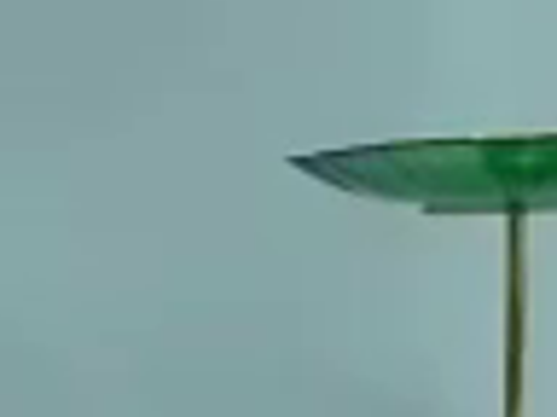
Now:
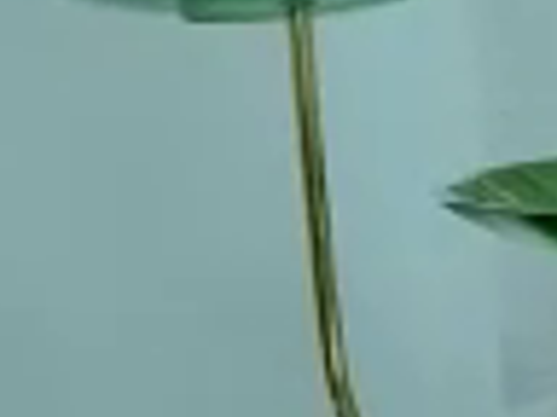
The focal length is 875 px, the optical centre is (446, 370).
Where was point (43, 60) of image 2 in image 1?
[189, 164]
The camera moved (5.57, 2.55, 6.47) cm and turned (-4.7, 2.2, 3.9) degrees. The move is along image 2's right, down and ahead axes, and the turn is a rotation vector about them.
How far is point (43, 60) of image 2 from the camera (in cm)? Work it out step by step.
Match in image 1: (189, 164)
Lens distortion: too large to triangulate
Estimated depth ≈ 63.4 cm
